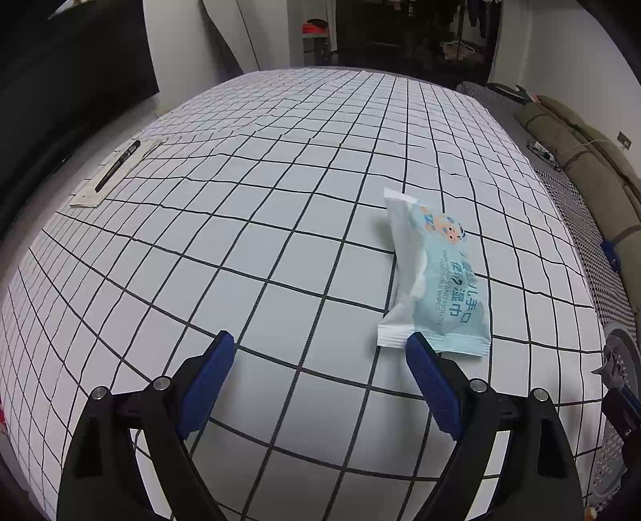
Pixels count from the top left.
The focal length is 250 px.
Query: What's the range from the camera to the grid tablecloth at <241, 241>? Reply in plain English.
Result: Its depth is about 17.9 cm.
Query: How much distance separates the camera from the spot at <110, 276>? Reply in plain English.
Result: 16.1 cm.
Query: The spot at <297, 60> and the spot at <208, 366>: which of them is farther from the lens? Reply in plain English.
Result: Probably the spot at <297, 60>.
